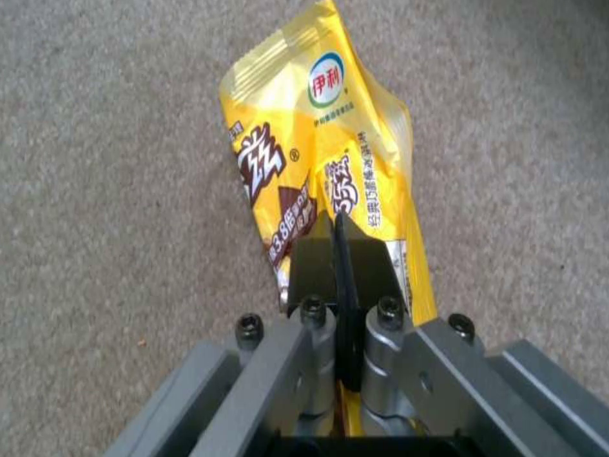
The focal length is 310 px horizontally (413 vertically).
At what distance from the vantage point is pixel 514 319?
0.497ft

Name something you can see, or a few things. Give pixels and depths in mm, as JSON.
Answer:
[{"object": "yellow snack wrapper", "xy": [306, 157], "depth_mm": 152}]

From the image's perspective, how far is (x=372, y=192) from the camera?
0.479 feet

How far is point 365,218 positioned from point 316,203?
0.079 ft

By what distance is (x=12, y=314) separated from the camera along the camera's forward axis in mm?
142

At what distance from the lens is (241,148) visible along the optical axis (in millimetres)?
155

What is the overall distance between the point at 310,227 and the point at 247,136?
46mm

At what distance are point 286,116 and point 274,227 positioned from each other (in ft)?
0.134

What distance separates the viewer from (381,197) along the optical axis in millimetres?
146

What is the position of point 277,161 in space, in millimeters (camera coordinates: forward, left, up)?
(151, 13, 24)

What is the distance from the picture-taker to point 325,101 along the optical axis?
0.153 m

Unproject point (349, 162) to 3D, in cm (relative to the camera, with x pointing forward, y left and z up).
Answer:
(14.9, -2.2, 2.3)

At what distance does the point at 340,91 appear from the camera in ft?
0.498

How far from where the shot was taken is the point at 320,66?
0.504 ft
